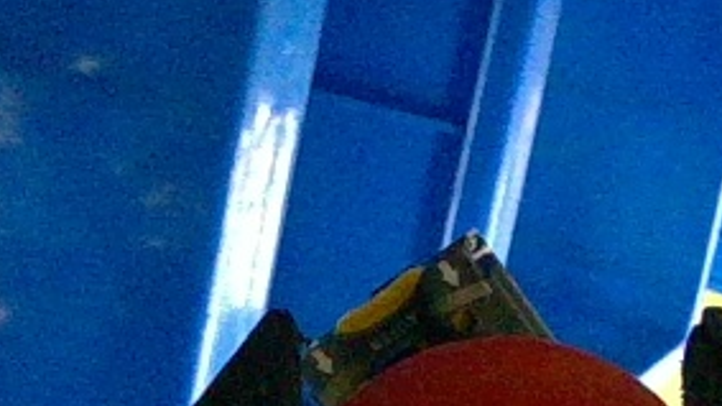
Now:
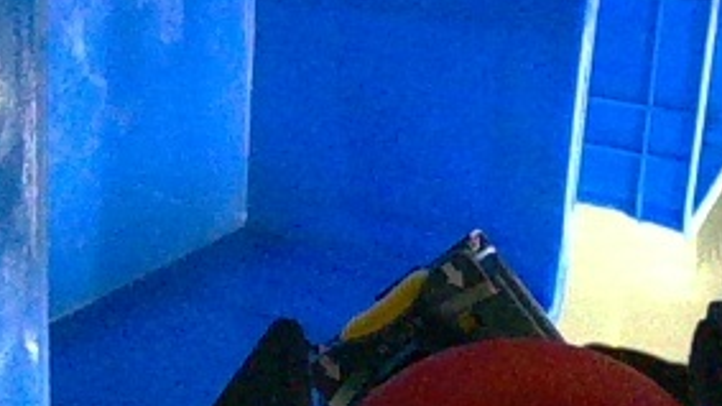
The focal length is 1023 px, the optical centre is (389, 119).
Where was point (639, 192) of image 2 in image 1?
out of view
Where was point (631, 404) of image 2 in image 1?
on the gripper
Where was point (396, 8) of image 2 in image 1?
[593, 92]
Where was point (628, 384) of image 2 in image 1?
on the gripper
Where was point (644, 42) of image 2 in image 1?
out of view
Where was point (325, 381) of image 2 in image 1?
on the gripper
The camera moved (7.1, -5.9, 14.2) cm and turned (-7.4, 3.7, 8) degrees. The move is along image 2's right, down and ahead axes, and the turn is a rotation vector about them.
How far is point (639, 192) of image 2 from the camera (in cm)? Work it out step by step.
Same point in image 1: out of view, so can't triangulate
Depth ≈ 61.4 cm
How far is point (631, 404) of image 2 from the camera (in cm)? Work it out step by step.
Same point in image 1: it moves with the camera, so can't triangulate
Depth ≈ 8.2 cm
